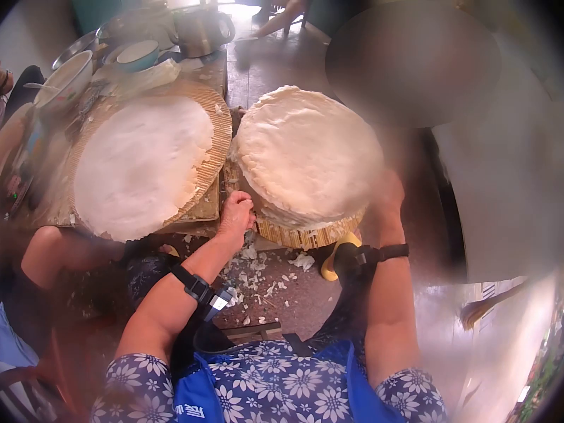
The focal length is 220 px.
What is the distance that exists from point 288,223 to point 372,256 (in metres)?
0.230

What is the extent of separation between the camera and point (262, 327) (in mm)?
723

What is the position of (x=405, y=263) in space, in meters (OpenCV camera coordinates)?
(0.228, 0.095, 0.342)

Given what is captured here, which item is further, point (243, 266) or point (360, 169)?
point (243, 266)

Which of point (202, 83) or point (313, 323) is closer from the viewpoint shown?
point (202, 83)

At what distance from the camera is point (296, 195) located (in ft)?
1.493

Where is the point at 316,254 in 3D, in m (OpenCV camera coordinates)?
(0.138, 0.172, 0.858)

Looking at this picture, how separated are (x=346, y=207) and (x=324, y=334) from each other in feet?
0.945

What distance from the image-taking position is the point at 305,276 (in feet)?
2.711

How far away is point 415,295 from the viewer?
0.868 m

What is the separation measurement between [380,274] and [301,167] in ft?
0.927

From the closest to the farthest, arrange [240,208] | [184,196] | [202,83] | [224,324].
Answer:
[184,196] → [240,208] → [202,83] → [224,324]

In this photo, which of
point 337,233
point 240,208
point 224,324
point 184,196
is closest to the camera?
point 184,196

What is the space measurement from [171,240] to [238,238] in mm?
516

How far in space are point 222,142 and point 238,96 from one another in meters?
0.806

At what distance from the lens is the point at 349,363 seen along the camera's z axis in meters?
0.227

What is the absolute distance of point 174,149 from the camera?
374 mm

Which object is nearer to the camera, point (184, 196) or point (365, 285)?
point (184, 196)

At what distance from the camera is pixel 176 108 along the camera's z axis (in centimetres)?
40.9

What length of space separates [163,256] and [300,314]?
1.883 ft

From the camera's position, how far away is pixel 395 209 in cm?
39.2

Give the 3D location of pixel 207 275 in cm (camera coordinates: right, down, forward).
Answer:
(-12.3, 10.7, 33.4)

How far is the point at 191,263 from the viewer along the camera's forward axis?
0.322 meters
